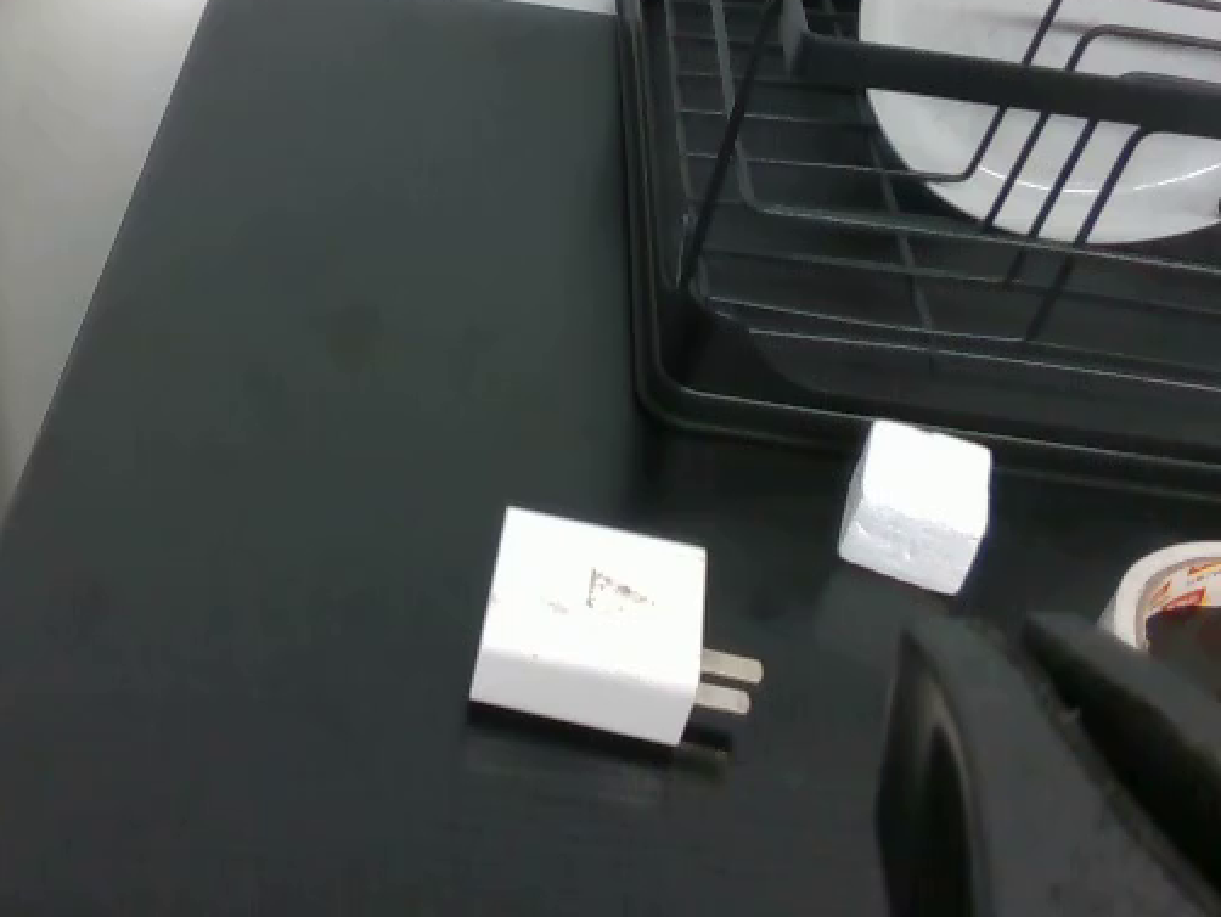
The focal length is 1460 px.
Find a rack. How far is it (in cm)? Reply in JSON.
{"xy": [813, 297], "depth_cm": 48.6}
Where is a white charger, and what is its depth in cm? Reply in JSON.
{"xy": [592, 636], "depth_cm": 36.3}
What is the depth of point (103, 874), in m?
0.326
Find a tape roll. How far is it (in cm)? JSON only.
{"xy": [1176, 577], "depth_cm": 41.3}
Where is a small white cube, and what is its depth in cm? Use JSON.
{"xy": [915, 514], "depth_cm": 40.7}
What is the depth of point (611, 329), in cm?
49.8
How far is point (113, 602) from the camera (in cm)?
38.5
